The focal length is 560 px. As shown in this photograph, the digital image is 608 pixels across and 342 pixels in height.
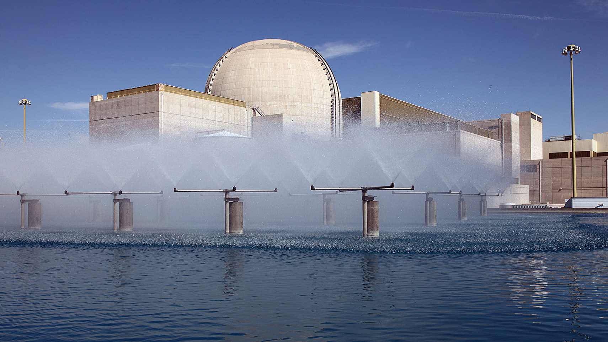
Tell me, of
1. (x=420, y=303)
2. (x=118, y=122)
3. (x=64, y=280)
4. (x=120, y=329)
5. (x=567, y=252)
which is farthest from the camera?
(x=118, y=122)

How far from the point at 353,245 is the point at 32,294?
1473 cm

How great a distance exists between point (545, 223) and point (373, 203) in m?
19.3

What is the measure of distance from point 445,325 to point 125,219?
106ft

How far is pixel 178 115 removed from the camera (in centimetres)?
7125

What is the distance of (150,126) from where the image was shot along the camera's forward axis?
228 feet

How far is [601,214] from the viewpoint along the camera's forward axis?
190 ft

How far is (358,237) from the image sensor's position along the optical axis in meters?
30.4

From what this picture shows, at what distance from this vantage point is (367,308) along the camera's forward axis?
11969mm

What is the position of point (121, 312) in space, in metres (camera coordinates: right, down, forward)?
(-3.90, 3.02, 11.85)

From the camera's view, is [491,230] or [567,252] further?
[491,230]

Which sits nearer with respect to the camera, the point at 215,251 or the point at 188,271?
the point at 188,271

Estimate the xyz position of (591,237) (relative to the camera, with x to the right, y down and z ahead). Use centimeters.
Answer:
(1446, 335, 2794)

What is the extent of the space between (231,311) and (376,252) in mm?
11696

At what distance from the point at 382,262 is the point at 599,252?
29.5 ft

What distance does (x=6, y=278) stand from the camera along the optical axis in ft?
54.6

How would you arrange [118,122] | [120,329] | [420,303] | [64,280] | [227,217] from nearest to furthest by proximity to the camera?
[120,329] → [420,303] → [64,280] → [227,217] → [118,122]

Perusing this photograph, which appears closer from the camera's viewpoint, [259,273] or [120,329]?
[120,329]

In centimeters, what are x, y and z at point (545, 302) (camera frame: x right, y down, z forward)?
(537, 292, 1233)

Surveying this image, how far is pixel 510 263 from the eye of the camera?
18562 mm

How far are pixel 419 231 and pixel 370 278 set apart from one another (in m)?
20.7

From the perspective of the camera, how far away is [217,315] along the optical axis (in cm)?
1143

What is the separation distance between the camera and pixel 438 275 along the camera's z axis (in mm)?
16188
